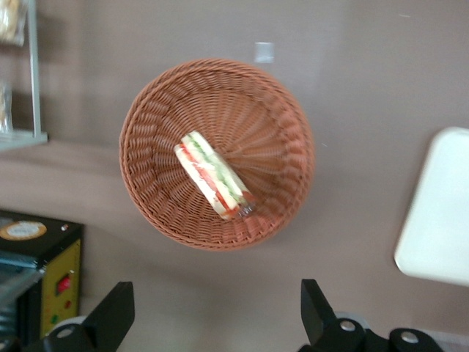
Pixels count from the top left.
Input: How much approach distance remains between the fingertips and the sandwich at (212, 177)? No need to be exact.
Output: 24 centimetres ahead.
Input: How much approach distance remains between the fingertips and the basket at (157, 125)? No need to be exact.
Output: 32 centimetres ahead.
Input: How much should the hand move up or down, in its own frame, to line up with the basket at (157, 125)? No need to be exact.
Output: The gripper's vertical error to the basket at (157, 125), expressed in its own frame, is 9 centimetres up.
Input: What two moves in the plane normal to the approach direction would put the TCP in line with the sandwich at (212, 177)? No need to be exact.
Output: Needs 2 centimetres to the left and 2 centimetres up to point at the sandwich at (212, 177).
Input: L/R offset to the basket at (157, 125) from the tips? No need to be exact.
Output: Around 11 centimetres to the left.
